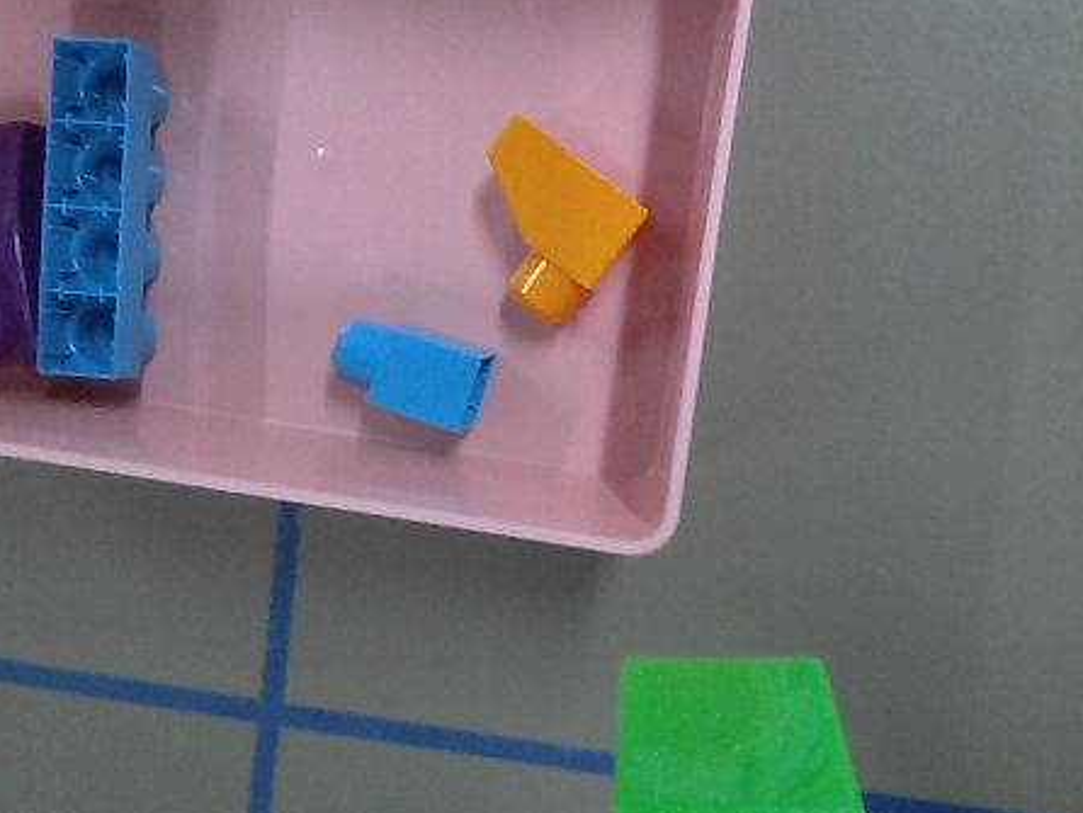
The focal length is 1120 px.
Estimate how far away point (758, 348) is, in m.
0.455
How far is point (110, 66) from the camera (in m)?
0.439
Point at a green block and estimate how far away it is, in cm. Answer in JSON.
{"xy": [739, 794], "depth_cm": 13.9}
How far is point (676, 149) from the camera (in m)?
0.455
